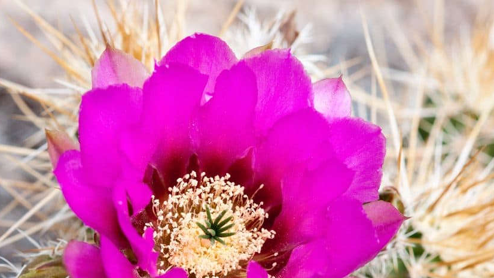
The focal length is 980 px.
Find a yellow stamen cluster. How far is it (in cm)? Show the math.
Pixel: (189, 232)
Endpoints: (146, 224), (273, 236)
Size in the image = sqrt((273 - 146)**2 + (236 - 224)**2) = 128 px
Actual size ~ 2.8 cm
Distance = focal length * actual size / size in the image = 980 * 2.8 / 128 = 21.4 cm
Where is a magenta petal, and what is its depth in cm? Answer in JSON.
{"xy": [338, 247], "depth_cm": 18.2}
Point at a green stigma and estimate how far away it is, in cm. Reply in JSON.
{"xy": [216, 227], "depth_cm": 20.2}
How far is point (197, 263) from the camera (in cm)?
21.2
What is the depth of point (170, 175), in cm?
21.1
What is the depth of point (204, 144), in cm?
20.8
